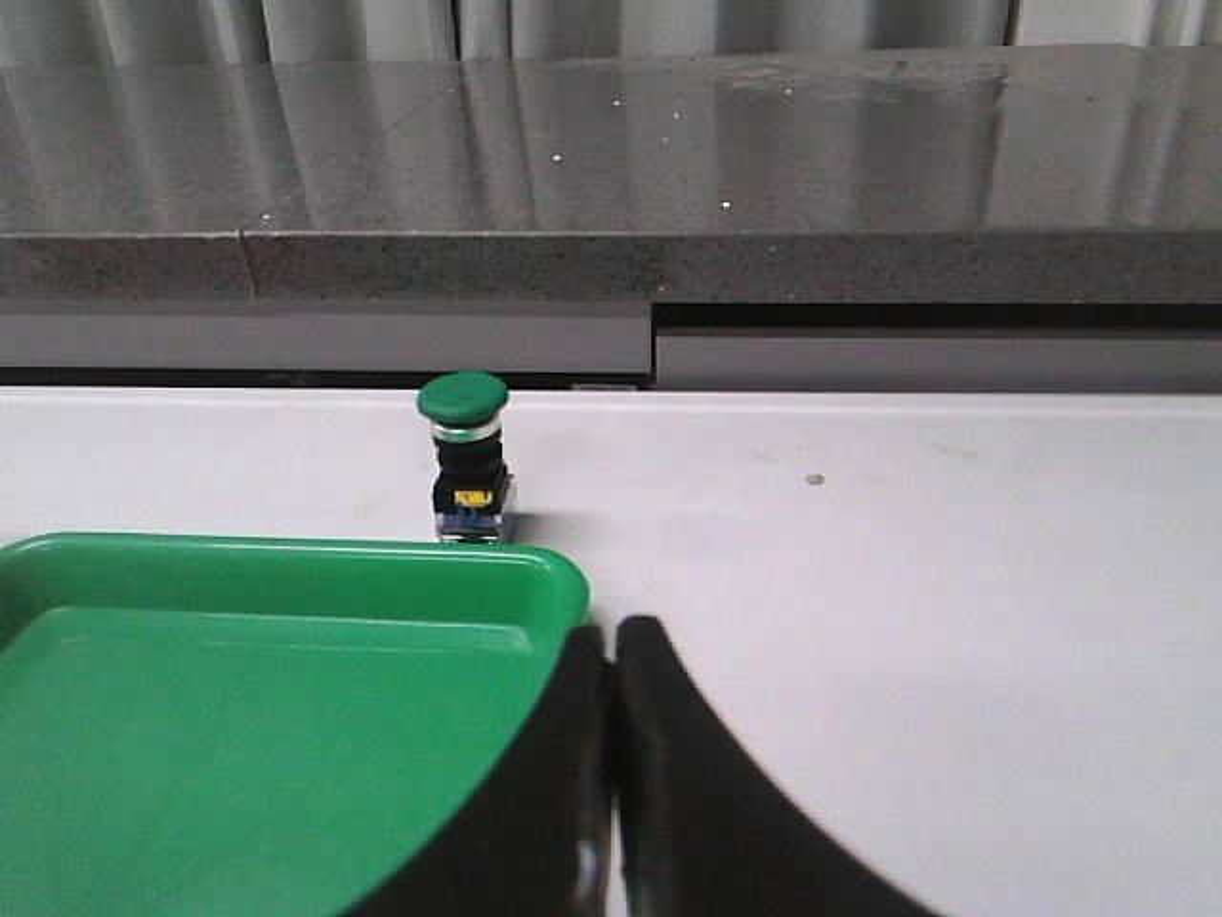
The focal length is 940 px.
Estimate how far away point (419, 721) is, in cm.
33.9
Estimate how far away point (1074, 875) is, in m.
0.278
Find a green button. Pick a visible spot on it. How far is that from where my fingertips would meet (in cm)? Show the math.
Where the fingertips would meet: at (629, 694), depth ≈ 11.7 cm
Green button: at (461, 400), depth ≈ 38.6 cm
Ahead = object depth − fingertip depth = 38.6 − 11.7 = 26.9 cm
Right of the fingertips ≈ -6.2 cm
Down from the fingertips ≈ -4.7 cm
Total distance = √(ahead² + right² + down²) = √(26.9² + (-6.2)² + (-4.7)²) = 28.0 cm
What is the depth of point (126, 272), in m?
0.539
